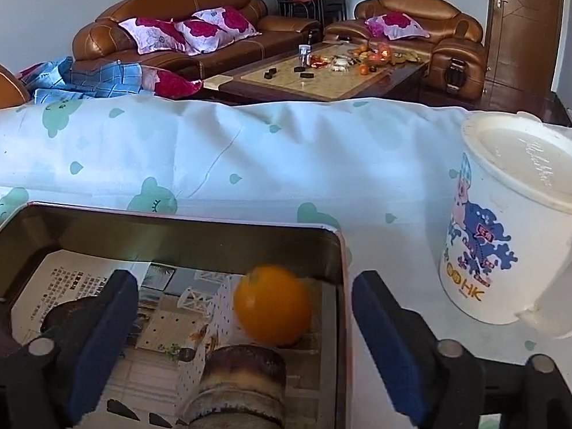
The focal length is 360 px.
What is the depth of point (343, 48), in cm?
206.6
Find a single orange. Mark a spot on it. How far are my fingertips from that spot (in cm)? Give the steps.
Where the fingertips would meet: pixel (245, 279), depth ≈ 12.9 cm
Single orange: pixel (272, 305), depth ≈ 15.2 cm
Ahead = object depth - fingertip depth = 15.2 - 12.9 = 2.3 cm
Right of the fingertips ≈ 1.2 cm
Down from the fingertips ≈ 1.9 cm
Distance = sqrt(ahead^2 + right^2 + down^2) = sqrt(2.3^2 + 1.2^2 + 1.9^2) = 3.2 cm
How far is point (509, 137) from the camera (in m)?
0.159
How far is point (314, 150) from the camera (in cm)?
25.4
